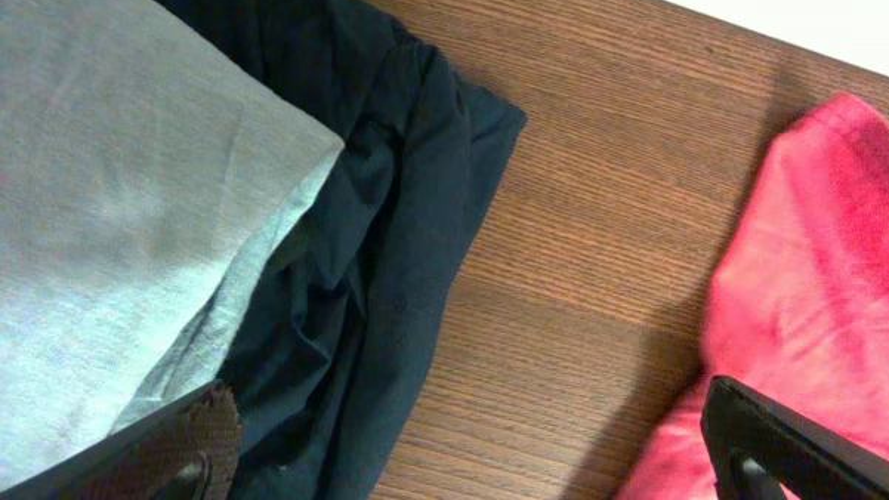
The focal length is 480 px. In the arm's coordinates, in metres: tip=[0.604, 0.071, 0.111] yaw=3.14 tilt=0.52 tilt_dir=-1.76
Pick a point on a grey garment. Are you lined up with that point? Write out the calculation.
Grey garment: at (166, 166)
Spot straight below the gripper: (443, 325)
Error right in the image ≈ -0.079 m
Error up in the image ≈ 0.053 m
Image right, in the arm's axes = (cos(yaw), sin(yaw)) = (cos(3.14), sin(3.14)) = (-1.000, 0.002)
Image up, in the arm's axes = (-sin(yaw), cos(yaw)) = (-0.002, -1.000)
Move = error right × image right + error up × image up = -0.079 × (-1.000, 0.002) + 0.053 × (-0.002, -1.000) = (0.079, -0.053) m
Target = tip + move = (0.604, 0.071) + (0.079, -0.053) = (0.683, 0.018) m
Distance to move = √(0.079² + (-0.053)²) = 0.095 m
Lined up (within 0.02 m)? 0.095 ≥ 0.02, so no
